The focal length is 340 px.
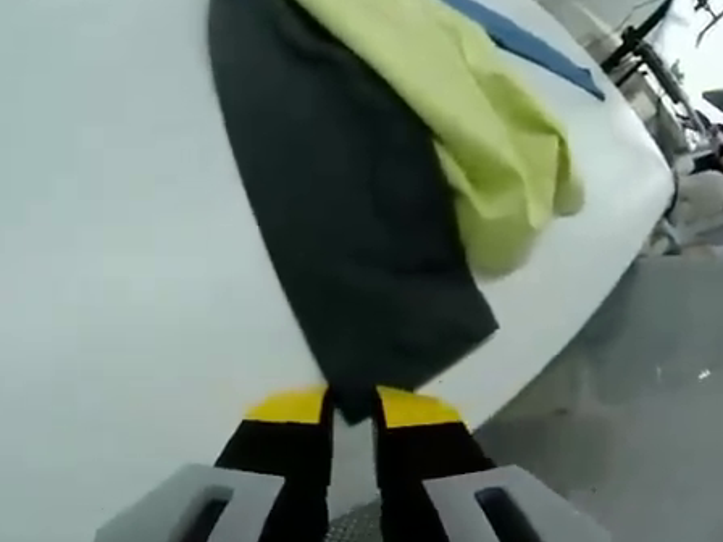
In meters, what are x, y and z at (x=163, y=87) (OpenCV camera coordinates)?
(-0.109, -0.099, 0.146)

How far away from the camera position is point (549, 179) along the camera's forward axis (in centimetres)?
17.8

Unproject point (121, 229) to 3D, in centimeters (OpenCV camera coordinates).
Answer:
(-10.0, -1.5, 11.7)

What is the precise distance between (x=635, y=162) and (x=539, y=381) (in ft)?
1.378

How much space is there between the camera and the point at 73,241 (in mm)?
107

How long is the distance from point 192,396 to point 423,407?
8.1cm

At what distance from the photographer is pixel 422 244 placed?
16.3cm

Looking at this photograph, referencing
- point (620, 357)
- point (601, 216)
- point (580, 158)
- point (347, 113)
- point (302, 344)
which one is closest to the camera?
point (302, 344)

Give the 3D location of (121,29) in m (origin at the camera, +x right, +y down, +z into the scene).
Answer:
(-0.166, -0.164, 0.148)

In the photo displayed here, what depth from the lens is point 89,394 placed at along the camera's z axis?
0.092m

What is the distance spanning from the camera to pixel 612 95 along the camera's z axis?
0.474m

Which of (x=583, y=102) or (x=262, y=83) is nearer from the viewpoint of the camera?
(x=262, y=83)

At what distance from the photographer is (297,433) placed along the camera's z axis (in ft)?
0.284

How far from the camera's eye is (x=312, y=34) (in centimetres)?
18.4

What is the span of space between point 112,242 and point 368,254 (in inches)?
4.45

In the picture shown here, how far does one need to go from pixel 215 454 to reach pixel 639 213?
454 mm

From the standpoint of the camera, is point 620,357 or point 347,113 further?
point 620,357

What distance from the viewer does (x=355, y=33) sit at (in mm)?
181

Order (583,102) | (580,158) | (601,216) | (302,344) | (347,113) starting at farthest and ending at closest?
(583,102) → (580,158) → (601,216) → (347,113) → (302,344)

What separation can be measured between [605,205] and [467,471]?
1.019ft

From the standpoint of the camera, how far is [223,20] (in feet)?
0.551

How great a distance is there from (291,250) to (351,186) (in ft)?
0.150

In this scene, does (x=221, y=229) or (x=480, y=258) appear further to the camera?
(x=480, y=258)
